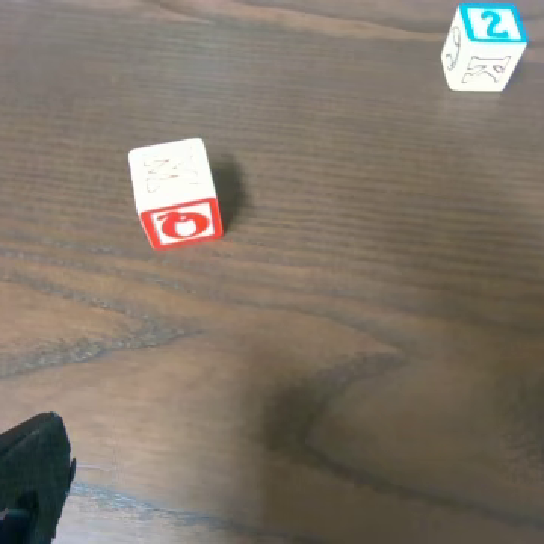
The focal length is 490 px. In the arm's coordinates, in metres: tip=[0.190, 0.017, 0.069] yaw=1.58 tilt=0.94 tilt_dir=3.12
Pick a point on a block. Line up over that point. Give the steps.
Block: pixel (484, 46)
Spot straight below the gripper: (290, 489)
Offset right in the picture ≈ 0.087 m
Offset up in the picture ≈ 0.192 m
Picture right, in the arm's axes = (cos(yaw), sin(yaw)) = (cos(1.58), sin(1.58)) = (-0.009, 1.000)
Picture up, in the arm's axes = (-sin(yaw), cos(yaw)) = (-1.000, -0.009)
Move = offset right × picture right + offset up × picture up = 0.087 × (-0.009, 1.000) + 0.192 × (-1.000, -0.009) = (-0.193, 0.085) m
Target = tip + move = (0.190, 0.017) + (-0.193, 0.085) = (-0.003, 0.102) m
Length of the move = √((-0.193)² + 0.085²) = 0.211 m
Already lined up (within 0.02 m)? 0.211 ≥ 0.02, so no
